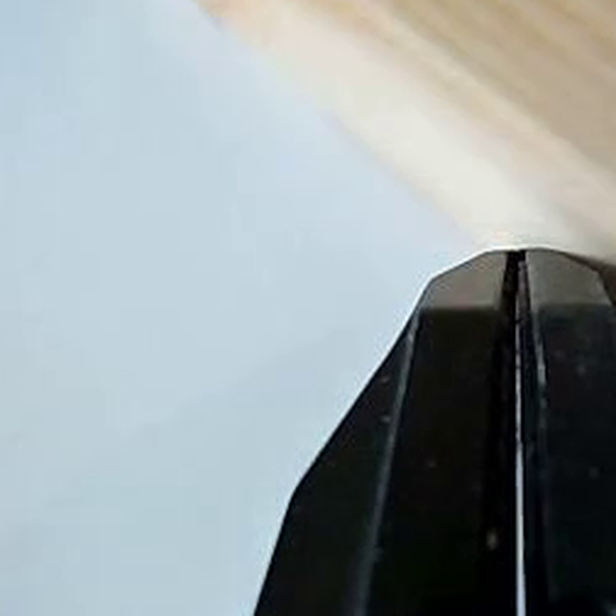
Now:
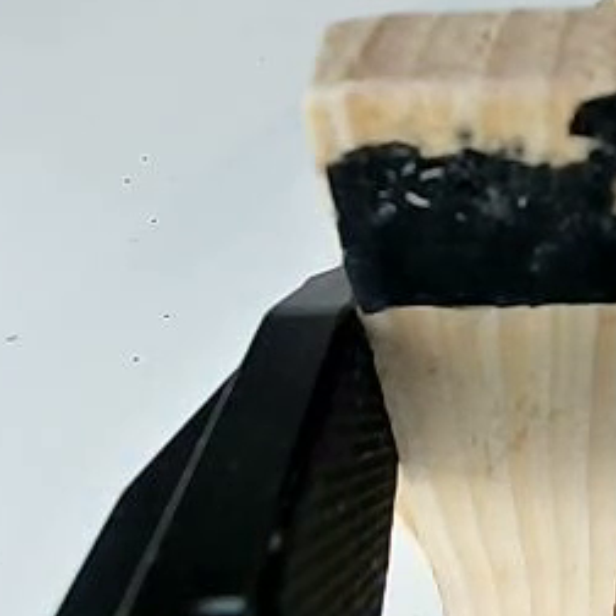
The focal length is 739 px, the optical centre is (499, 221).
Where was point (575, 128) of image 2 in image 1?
moved
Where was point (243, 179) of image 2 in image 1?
out of view
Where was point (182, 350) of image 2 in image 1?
out of view
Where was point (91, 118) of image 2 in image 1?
out of view
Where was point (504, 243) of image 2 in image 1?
moved
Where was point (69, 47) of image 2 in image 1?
out of view
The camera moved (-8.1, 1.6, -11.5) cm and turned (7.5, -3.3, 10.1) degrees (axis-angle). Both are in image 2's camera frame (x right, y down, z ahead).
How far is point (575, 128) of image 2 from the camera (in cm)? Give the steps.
Same point in image 1: it moved, so can't triangulate
Estimated depth ≈ 5.9 cm
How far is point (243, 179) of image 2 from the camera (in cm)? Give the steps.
Same point in image 1: out of view, so can't triangulate
Estimated depth ≈ 27.7 cm
